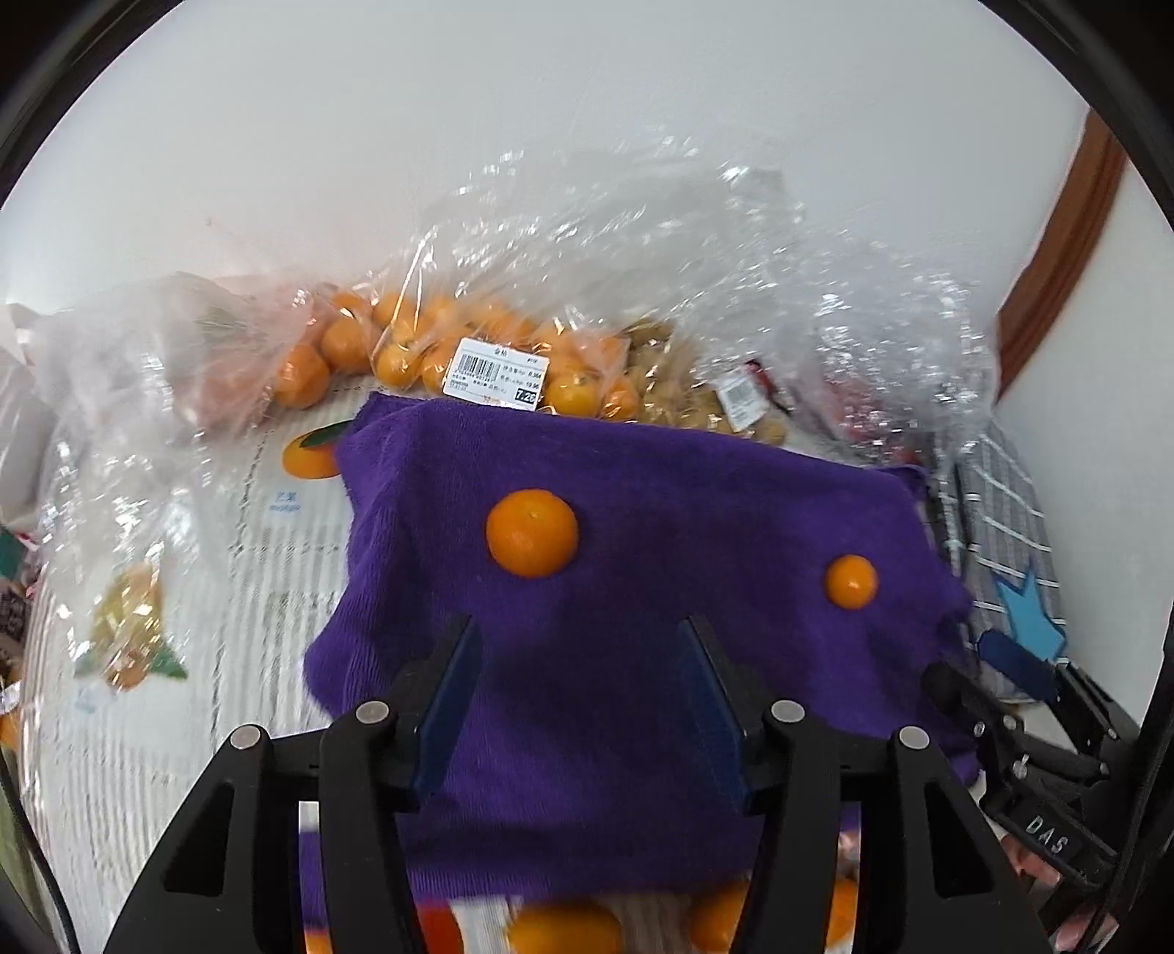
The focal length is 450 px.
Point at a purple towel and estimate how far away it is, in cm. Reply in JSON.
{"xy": [580, 783], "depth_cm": 15.8}
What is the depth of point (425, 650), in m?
0.169
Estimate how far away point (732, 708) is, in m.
0.075
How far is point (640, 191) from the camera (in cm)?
23.7
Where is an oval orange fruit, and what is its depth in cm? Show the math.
Pixel: (532, 528)
Edges: (486, 541), (577, 526)
Size in pixels = sqrt((577 - 486)**2 + (541 - 526)**2) = 92 px
Real size ~ 4.0 cm
Distance from the camera = focal length * real size / size in pixels = 450 * 4.0 / 92 = 19.6 cm
